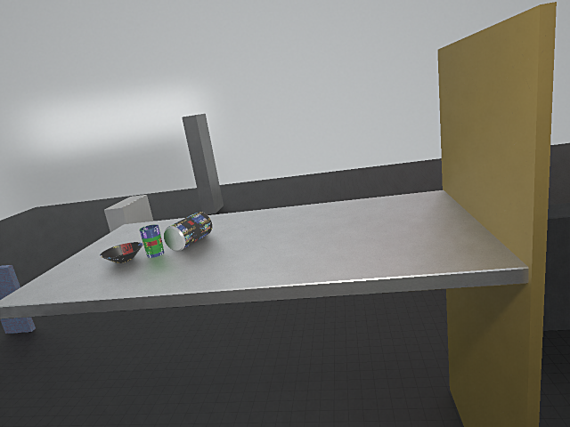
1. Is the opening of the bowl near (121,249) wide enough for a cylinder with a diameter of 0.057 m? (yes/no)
yes
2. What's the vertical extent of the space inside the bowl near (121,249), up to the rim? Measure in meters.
approx. 0.020 m
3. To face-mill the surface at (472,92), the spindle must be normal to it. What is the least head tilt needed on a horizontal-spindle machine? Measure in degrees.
approx. 0°
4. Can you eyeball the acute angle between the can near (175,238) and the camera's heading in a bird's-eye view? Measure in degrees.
approx. 27°
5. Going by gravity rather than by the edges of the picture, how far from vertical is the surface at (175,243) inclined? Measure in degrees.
approx. 0°
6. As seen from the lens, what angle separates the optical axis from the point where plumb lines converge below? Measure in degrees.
approx. 74°
